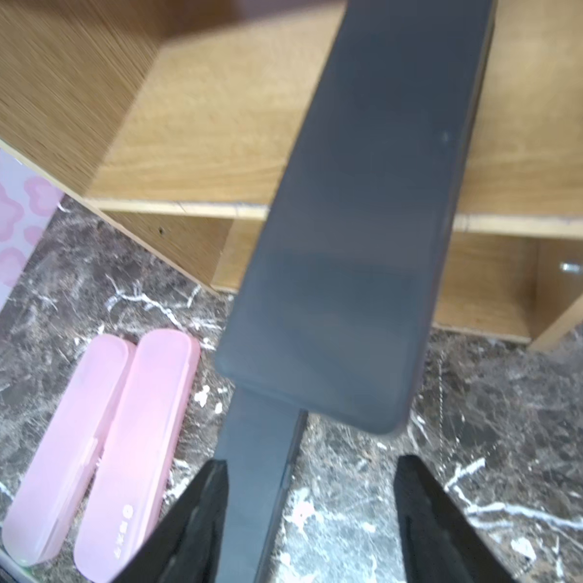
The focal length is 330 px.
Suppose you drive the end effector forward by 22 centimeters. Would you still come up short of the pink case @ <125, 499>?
nope
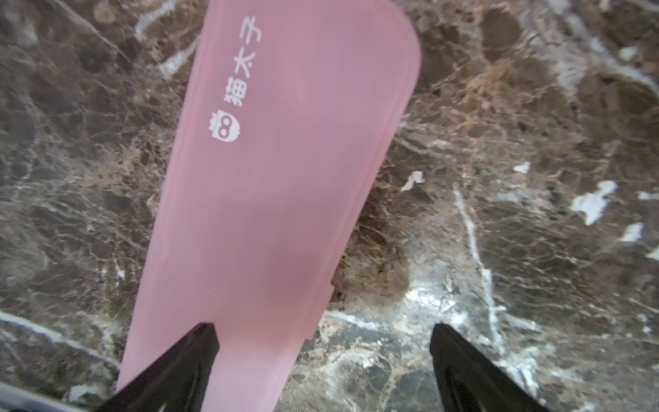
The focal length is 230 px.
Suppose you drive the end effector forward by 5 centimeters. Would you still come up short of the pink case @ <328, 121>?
nope
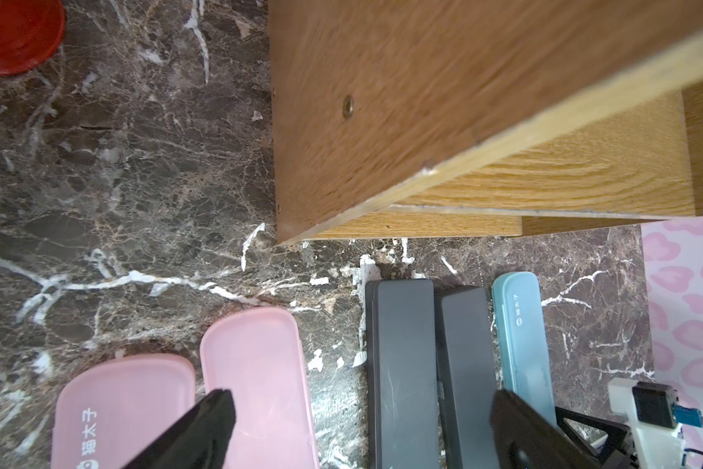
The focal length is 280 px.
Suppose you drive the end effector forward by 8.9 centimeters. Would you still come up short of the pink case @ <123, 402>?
nope
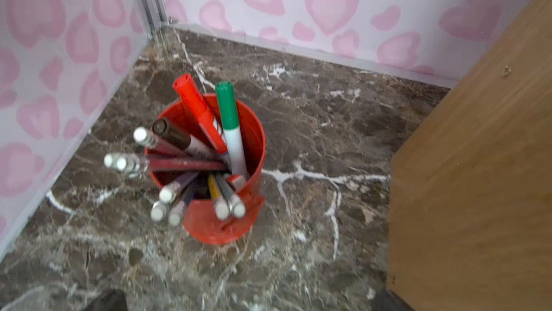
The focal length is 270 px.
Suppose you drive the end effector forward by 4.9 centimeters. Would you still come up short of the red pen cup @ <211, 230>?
yep
